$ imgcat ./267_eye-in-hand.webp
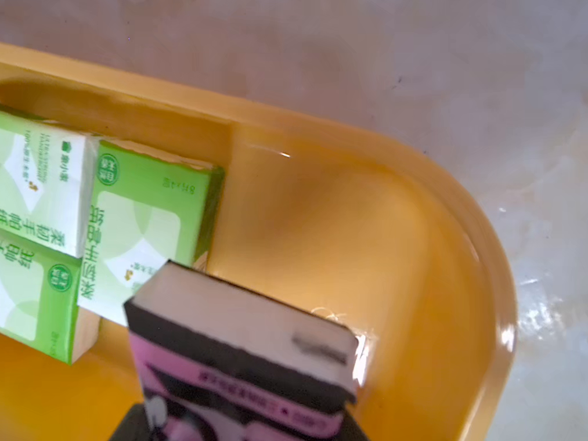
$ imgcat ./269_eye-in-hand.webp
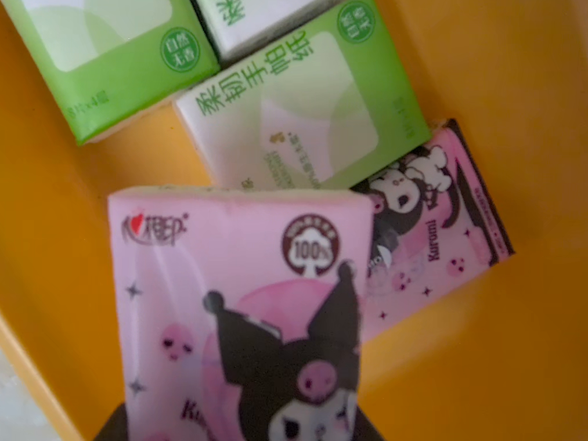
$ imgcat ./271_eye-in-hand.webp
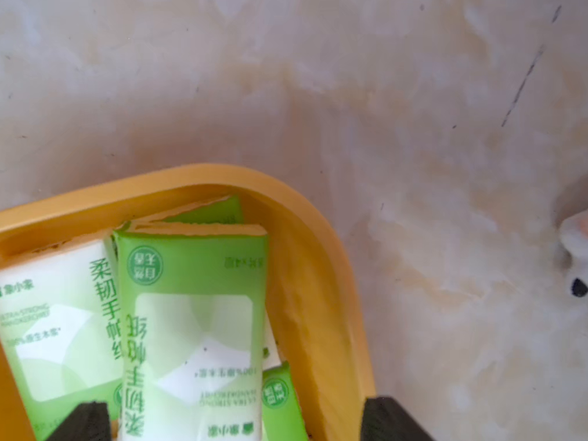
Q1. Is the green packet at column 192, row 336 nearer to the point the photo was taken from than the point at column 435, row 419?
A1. yes

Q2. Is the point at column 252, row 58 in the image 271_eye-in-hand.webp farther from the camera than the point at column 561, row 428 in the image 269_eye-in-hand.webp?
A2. yes

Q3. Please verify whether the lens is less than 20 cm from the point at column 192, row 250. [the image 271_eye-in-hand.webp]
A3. yes

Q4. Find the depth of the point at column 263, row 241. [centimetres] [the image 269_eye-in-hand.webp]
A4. approximately 7.2 cm

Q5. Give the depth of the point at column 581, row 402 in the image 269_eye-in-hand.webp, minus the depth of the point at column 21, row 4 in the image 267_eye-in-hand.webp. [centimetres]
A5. -3.4 cm

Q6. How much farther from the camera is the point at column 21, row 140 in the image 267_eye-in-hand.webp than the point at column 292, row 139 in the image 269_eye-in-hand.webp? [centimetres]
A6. 2.5 cm

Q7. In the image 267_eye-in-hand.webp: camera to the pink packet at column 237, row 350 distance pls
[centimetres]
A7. approximately 7.1 cm

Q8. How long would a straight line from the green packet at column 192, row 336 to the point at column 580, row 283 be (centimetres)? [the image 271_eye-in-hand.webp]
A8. approximately 20.2 cm

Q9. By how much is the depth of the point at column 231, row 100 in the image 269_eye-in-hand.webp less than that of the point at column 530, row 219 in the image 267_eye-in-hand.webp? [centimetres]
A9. 4.2 cm

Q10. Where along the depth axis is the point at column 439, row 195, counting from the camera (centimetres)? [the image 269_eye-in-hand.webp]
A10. approximately 14.2 cm

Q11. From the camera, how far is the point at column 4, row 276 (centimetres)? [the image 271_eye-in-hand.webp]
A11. approximately 13.2 cm

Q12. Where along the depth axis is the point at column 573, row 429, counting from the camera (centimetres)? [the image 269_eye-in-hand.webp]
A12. approximately 13.5 cm

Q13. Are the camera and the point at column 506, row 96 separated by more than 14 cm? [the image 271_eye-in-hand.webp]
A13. yes

